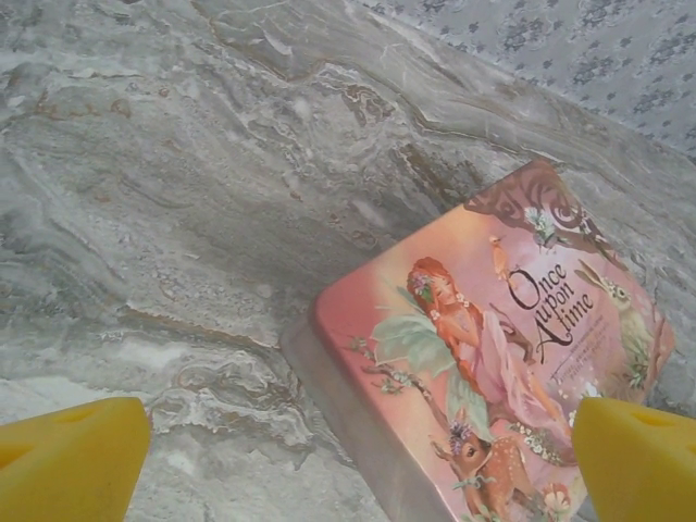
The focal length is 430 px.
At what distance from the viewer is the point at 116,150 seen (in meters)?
0.291

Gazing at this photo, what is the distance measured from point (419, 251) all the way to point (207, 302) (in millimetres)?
141

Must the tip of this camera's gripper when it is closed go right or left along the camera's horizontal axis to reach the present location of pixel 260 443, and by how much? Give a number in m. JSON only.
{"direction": "left", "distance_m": 0.058}

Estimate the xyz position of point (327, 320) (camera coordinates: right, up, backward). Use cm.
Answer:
(-1.3, -3.0, -22.0)

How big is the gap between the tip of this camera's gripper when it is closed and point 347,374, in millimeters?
125

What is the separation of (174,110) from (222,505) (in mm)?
273

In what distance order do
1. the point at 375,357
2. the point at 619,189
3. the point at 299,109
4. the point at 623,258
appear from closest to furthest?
the point at 375,357 < the point at 299,109 < the point at 623,258 < the point at 619,189

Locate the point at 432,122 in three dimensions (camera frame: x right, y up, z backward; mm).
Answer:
(81, 142, -435)

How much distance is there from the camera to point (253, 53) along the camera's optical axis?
373 mm

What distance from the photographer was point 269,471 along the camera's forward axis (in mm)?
256

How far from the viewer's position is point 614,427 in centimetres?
7.9

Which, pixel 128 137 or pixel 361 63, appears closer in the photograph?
pixel 128 137

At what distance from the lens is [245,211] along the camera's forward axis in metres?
0.314

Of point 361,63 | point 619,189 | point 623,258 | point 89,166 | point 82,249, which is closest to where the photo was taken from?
point 82,249

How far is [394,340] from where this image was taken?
8.91 inches

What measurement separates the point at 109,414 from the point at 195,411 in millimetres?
187

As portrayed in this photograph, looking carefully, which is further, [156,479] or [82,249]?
[82,249]

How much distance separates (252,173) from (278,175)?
21 mm

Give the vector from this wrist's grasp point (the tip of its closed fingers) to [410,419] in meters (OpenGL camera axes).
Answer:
(0.027, -0.044, -0.120)

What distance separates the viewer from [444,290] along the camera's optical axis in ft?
0.825

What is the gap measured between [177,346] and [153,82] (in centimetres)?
20.4

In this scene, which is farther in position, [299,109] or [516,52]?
[516,52]

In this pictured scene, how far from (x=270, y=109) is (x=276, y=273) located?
14.7 centimetres

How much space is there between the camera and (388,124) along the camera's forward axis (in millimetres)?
408

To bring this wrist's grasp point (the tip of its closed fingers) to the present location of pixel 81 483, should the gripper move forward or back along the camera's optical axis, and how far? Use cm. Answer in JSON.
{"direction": "back", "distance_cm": 2.0}

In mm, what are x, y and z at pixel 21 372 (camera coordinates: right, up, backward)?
(-178, -59, -226)

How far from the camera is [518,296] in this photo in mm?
273
